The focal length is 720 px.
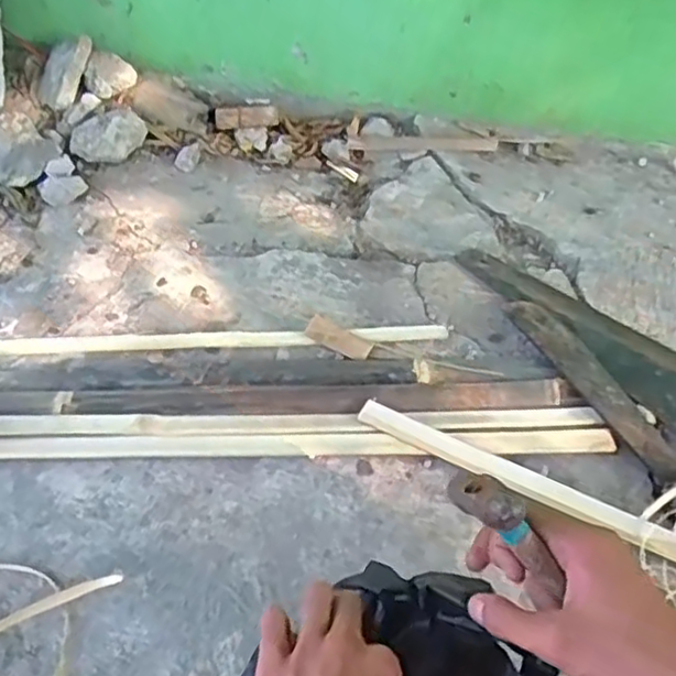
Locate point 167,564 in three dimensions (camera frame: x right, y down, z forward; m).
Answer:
(-0.152, 0.202, 0.642)

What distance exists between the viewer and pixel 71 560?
64.5 cm

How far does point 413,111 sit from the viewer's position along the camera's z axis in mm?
1087

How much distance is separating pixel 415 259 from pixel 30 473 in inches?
19.95

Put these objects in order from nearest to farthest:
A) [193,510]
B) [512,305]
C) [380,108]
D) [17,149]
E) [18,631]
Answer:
[18,631]
[193,510]
[512,305]
[17,149]
[380,108]

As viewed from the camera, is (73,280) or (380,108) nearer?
(73,280)

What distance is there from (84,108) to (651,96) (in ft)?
2.702

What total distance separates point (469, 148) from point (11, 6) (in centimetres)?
73.2

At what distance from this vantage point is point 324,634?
42.2cm

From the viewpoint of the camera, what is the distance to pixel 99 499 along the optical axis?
68.6cm

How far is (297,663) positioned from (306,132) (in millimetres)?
853

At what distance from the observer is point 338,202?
1012 millimetres

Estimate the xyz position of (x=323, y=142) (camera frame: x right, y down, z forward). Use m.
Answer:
(-0.022, -0.293, 1.080)

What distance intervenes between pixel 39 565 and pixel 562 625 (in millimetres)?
466

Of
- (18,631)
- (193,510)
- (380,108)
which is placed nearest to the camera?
(18,631)

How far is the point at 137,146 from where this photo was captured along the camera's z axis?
3.397 ft

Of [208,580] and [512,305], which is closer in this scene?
[208,580]

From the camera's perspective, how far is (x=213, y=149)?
42.02 inches

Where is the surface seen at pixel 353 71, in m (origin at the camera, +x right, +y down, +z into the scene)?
(0.024, -0.393, 1.061)

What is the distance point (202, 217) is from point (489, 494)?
675mm

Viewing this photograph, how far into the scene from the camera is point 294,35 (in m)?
1.045

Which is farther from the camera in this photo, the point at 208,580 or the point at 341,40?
the point at 341,40

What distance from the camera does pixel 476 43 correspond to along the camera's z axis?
3.221 ft
